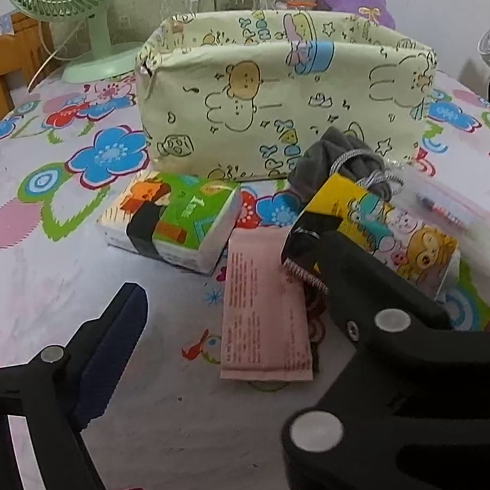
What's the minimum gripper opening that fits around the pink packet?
about 3.8 cm
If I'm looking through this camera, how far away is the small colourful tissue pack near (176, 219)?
about 16.8 cm
